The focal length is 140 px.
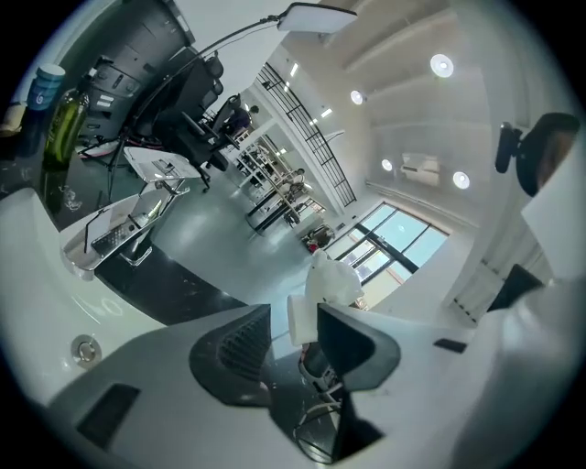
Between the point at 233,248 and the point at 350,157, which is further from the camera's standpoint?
the point at 350,157

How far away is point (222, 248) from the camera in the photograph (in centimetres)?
132.7

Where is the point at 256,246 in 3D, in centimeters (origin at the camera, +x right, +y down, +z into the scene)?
(-60.6, 17.1, 213.3)

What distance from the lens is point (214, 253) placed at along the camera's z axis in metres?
1.18

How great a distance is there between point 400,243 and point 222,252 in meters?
5.60

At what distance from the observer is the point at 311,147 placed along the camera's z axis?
5.34 m

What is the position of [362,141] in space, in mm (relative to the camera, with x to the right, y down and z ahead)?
(3170, -4490, 5412)

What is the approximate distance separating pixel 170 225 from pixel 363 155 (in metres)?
7.61

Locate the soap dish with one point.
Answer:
[338,276]

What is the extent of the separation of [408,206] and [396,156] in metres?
2.23

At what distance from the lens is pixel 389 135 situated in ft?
14.06

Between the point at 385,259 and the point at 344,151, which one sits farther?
the point at 344,151

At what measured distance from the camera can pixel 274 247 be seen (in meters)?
2.83

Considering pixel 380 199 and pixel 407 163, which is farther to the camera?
pixel 380 199

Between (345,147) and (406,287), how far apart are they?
6129 mm

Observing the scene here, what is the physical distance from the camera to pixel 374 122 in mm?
4538

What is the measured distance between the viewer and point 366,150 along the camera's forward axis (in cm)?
564.0

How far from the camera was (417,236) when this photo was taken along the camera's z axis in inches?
159.13
